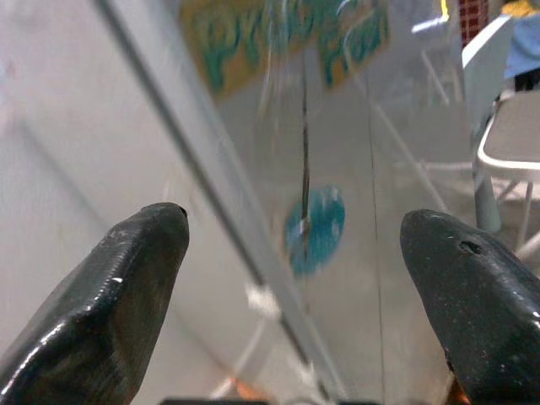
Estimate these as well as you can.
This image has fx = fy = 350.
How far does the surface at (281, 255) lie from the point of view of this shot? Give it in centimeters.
24.5
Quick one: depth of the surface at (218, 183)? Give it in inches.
8.1
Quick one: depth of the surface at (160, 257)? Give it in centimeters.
7.7
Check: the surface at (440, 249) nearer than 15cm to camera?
Yes
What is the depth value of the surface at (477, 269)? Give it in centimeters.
6.7
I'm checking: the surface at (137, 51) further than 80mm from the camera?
Yes
